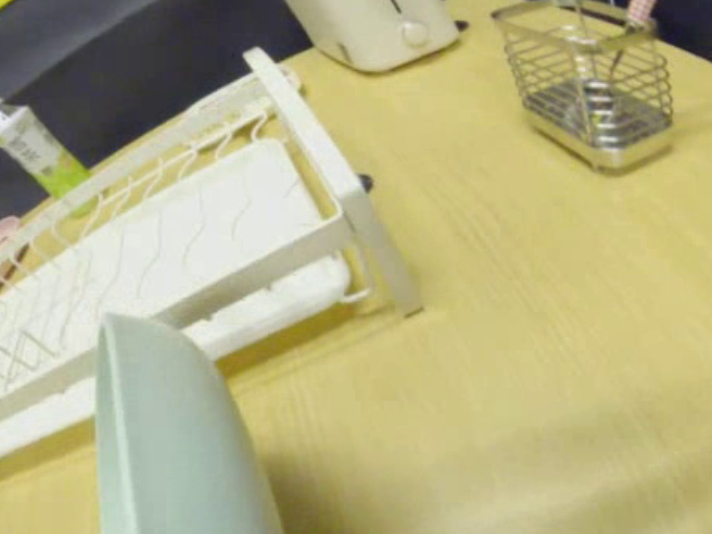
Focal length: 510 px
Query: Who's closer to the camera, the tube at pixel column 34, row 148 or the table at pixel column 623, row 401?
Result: That would be the table.
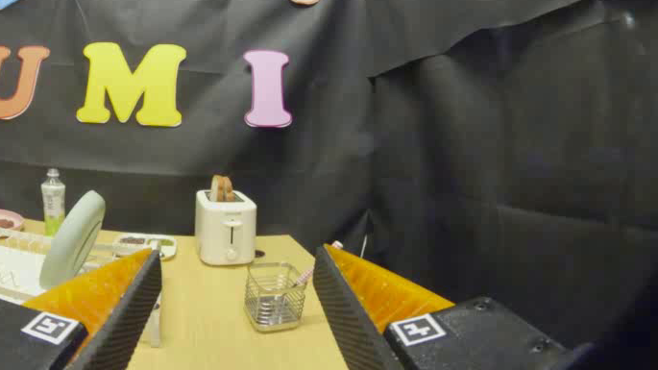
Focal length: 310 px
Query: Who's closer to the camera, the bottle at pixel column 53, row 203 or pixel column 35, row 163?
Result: That would be the bottle at pixel column 53, row 203.
